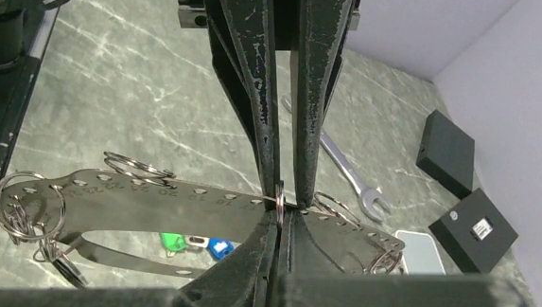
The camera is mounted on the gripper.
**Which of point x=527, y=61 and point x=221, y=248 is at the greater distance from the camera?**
Farther: point x=527, y=61

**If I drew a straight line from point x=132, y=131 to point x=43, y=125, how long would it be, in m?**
Somewhere around 0.082 m.

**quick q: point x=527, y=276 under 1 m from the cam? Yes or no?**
Yes.

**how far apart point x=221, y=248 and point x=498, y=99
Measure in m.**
Looks like 0.620 m.

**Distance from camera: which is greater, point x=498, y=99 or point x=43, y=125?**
The more distant is point x=498, y=99.

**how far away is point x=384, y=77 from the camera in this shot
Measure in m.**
Estimated at 0.784 m.

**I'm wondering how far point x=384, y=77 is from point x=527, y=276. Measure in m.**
Approximately 0.426 m.

